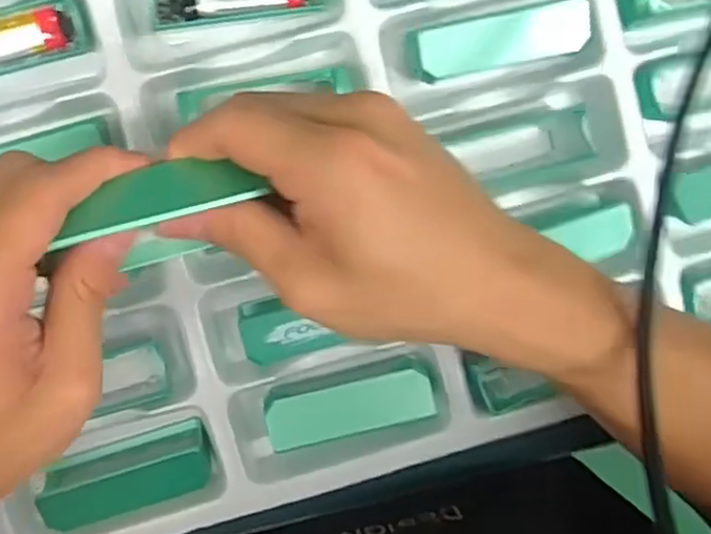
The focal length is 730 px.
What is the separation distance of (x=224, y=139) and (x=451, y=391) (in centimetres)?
19.0

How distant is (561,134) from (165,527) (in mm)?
267

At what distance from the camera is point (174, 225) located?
23.7 cm

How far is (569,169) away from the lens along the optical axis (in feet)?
1.181

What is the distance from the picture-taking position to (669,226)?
0.365 meters

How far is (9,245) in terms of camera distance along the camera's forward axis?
198 millimetres

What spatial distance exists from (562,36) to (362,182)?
0.564ft

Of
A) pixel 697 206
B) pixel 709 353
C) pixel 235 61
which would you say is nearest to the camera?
pixel 709 353

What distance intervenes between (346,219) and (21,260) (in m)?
0.095

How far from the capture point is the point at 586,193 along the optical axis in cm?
37.7

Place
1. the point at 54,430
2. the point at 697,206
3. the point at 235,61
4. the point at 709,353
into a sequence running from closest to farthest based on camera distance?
1. the point at 54,430
2. the point at 709,353
3. the point at 235,61
4. the point at 697,206

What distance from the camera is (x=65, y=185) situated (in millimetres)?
216

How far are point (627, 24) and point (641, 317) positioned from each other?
6.43 inches

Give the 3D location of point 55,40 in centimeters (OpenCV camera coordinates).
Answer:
(-13.7, -10.3, 31.0)

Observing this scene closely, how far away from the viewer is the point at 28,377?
0.208 meters

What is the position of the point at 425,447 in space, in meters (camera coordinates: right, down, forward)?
(0.032, 0.085, 0.365)

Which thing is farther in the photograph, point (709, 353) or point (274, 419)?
point (274, 419)

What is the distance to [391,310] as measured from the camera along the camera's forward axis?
23.2cm

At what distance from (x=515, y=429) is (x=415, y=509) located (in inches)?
2.40

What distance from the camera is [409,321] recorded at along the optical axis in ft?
0.771

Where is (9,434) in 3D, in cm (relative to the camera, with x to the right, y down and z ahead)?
(-10.1, 4.8, 20.7)

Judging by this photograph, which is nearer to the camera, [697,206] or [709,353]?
[709,353]
